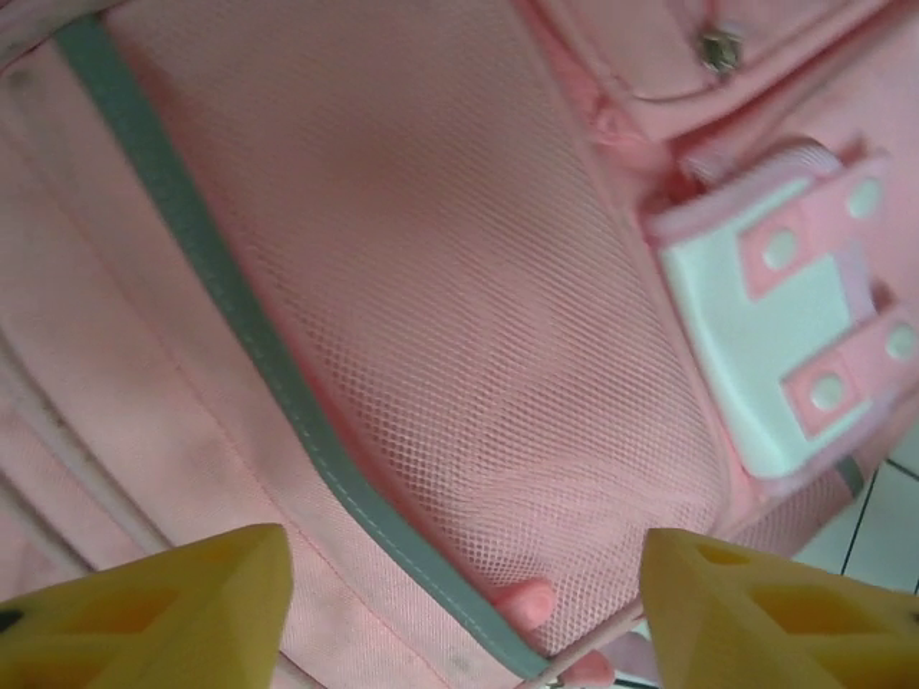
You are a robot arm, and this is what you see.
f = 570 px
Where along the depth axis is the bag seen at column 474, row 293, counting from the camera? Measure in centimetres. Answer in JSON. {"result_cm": 14.2}
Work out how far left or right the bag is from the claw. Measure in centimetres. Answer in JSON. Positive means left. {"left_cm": -0.3}
